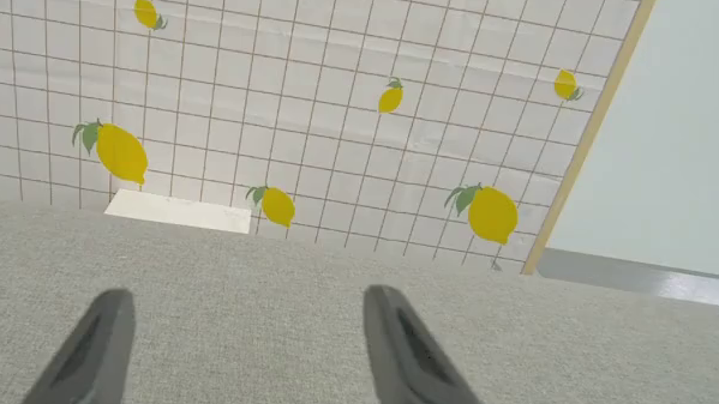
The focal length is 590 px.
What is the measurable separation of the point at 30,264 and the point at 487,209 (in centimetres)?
77.1

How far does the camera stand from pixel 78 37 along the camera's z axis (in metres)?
0.793

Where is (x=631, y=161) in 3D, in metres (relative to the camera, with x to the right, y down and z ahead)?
(0.469, -0.068, 1.169)

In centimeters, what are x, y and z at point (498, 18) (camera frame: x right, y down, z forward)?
(17.6, -24.2, 86.4)

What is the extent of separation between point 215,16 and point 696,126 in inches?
33.32

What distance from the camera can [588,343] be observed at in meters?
0.382

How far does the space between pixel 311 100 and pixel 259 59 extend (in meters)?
0.095

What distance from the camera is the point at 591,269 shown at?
1.261 meters

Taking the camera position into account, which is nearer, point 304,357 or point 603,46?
point 304,357

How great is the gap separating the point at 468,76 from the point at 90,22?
53.4 cm

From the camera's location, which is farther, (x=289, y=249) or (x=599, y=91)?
(x=599, y=91)

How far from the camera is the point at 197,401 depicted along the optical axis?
0.250 metres

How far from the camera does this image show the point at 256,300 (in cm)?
33.5

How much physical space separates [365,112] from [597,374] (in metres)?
0.601

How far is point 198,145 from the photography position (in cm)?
88.1

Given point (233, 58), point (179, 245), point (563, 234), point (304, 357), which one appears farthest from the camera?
point (563, 234)

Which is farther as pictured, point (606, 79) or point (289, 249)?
point (606, 79)

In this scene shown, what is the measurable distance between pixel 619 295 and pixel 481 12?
1.640ft

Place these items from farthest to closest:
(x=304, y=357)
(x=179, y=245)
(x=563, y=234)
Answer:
(x=563, y=234) → (x=179, y=245) → (x=304, y=357)

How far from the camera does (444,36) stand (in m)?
0.864

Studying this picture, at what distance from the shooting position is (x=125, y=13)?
78.9 cm

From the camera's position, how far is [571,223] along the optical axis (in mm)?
1213

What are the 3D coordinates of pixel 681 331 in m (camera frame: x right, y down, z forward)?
(0.212, 0.088, 0.436)
